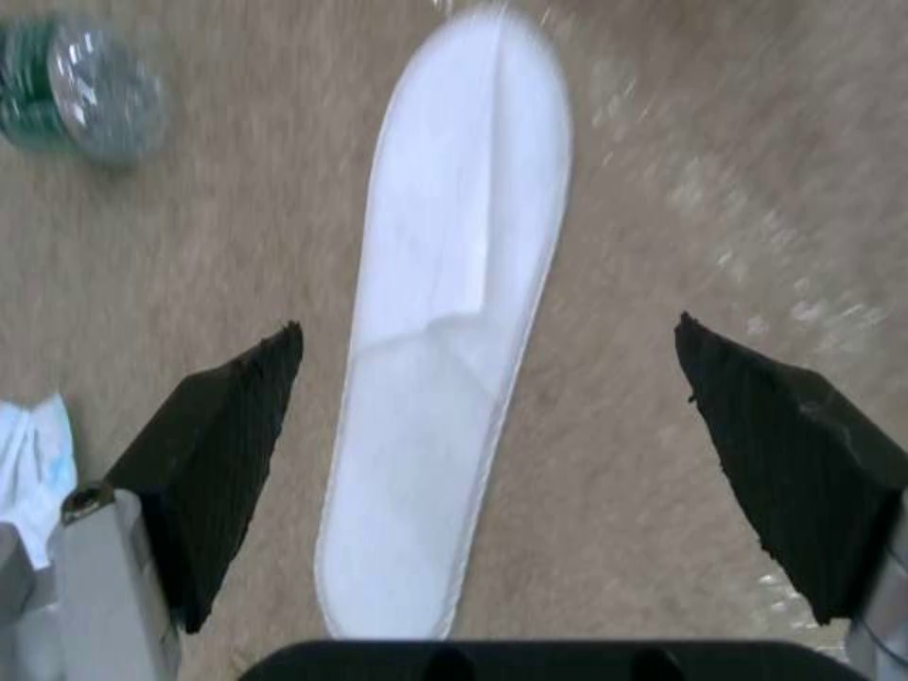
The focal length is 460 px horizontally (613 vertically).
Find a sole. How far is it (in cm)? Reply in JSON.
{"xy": [444, 359], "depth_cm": 25.5}
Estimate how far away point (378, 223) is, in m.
0.269
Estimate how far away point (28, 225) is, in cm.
32.4
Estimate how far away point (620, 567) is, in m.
0.236
